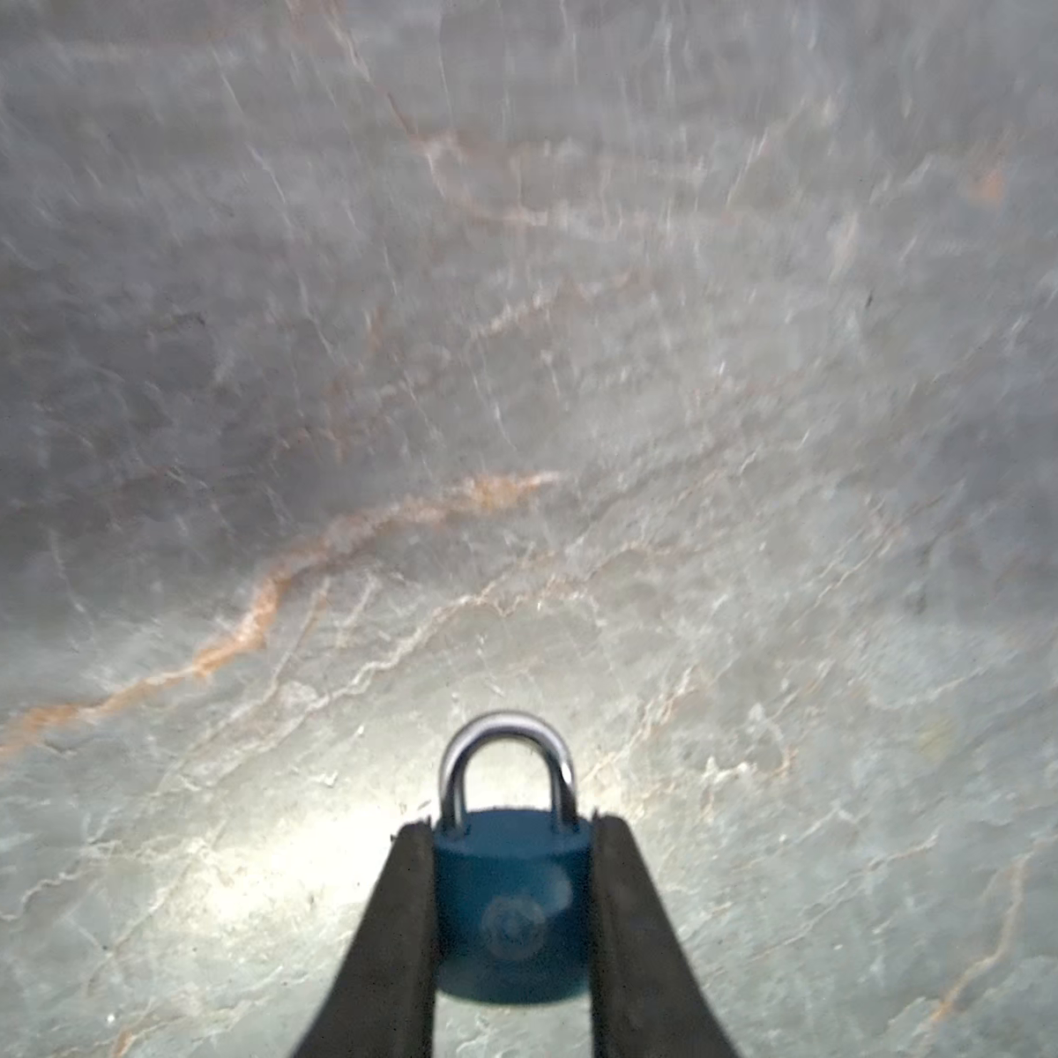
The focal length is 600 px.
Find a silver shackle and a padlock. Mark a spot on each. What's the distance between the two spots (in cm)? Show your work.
Silver shackle: pixel (473, 736), depth: about 9.3 cm
Padlock: pixel (509, 853), depth: about 8.2 cm
Gap across the image: about 1.3 cm
Depth gap = 9.3 - 8.2 = 1.1 cm
Straight-line distance = sqrt(gap across the image^2 + depth gap^2) = sqrt(1.3^2 + 1.1^2) = 1.7 cm
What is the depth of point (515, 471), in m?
0.194
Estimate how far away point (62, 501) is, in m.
0.162
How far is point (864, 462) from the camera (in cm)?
23.0
